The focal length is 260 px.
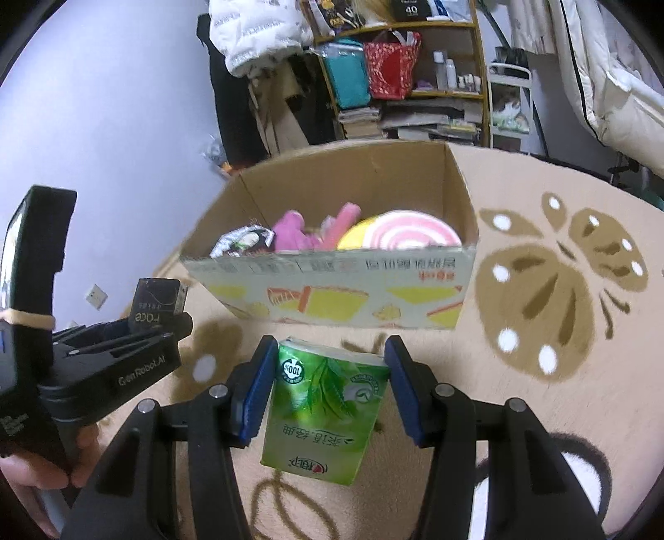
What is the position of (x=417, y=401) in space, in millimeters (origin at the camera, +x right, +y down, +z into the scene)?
(27, 40, 72)

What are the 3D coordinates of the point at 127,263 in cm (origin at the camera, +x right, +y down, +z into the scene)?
(-94.1, -5.6, 90.1)

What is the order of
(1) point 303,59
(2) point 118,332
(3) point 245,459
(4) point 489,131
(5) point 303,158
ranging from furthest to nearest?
1. (1) point 303,59
2. (4) point 489,131
3. (5) point 303,158
4. (3) point 245,459
5. (2) point 118,332

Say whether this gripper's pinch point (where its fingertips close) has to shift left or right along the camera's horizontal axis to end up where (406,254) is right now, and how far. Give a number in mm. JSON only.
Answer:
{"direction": "right", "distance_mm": 43}

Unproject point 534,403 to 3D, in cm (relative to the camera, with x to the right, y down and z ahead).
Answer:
(17.1, 10.8, 14.4)

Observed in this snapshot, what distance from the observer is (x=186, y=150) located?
1.005m

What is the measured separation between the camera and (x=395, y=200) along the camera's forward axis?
281 millimetres

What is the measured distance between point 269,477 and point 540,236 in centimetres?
39.4

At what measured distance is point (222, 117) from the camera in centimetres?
93.1

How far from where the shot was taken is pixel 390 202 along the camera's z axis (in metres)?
0.286

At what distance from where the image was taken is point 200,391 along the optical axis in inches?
9.13

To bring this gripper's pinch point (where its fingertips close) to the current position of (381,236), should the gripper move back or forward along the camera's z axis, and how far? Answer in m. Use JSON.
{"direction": "forward", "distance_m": 0.053}

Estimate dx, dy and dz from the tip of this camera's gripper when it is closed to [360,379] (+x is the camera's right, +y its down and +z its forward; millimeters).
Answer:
(12, 9, -22)

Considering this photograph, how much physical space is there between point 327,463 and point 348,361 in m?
0.056

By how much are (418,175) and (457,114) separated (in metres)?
1.006

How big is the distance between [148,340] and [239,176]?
23.9 cm

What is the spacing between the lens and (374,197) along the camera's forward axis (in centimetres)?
28.4

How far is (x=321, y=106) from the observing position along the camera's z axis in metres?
1.080

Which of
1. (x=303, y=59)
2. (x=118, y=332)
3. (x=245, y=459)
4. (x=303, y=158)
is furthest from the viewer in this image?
(x=303, y=59)

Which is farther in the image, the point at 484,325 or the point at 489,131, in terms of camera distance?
the point at 489,131

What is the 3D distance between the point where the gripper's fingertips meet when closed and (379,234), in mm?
91

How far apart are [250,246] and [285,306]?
70 millimetres

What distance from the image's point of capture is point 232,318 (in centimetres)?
29.1

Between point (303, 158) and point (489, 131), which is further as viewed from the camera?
point (489, 131)

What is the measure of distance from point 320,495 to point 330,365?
0.462 ft

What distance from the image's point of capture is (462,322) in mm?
215
